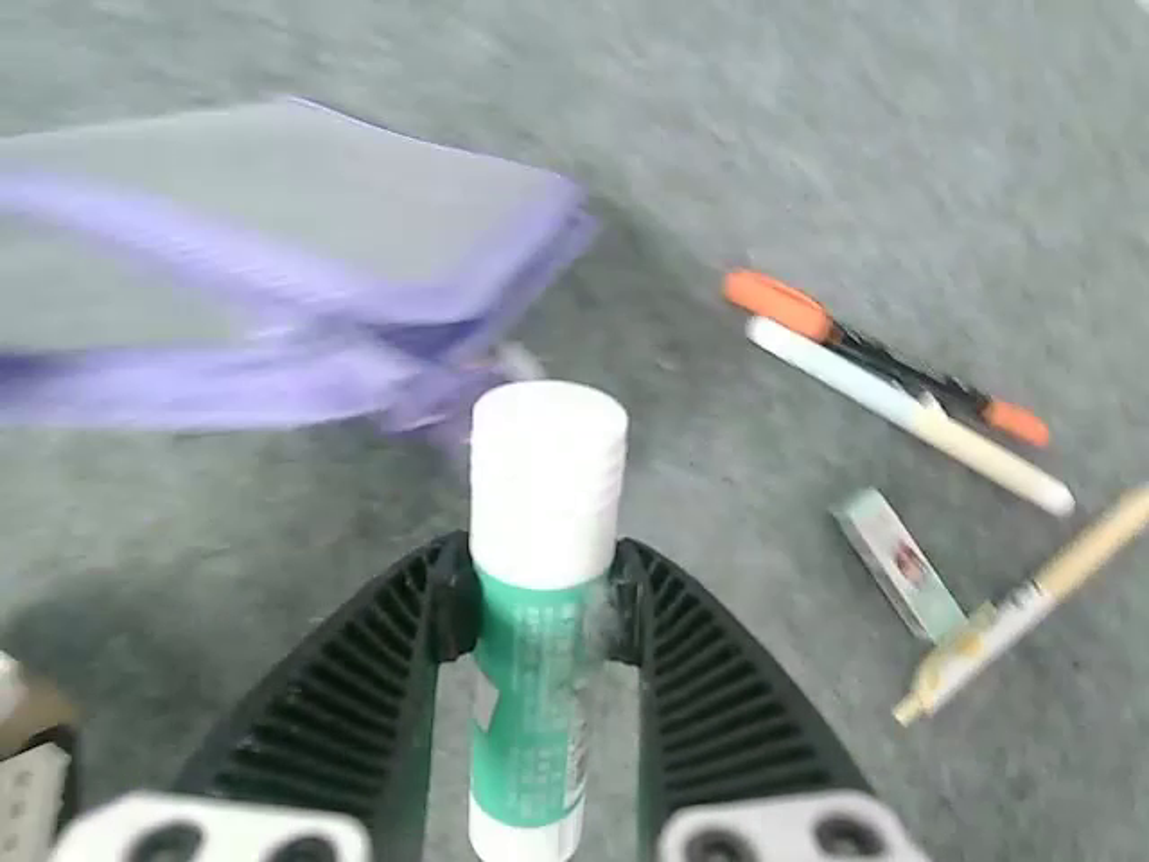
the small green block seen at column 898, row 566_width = 2.0 cm
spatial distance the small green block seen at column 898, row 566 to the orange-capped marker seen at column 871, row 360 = 8.0 cm
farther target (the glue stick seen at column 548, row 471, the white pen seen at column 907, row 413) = The white pen
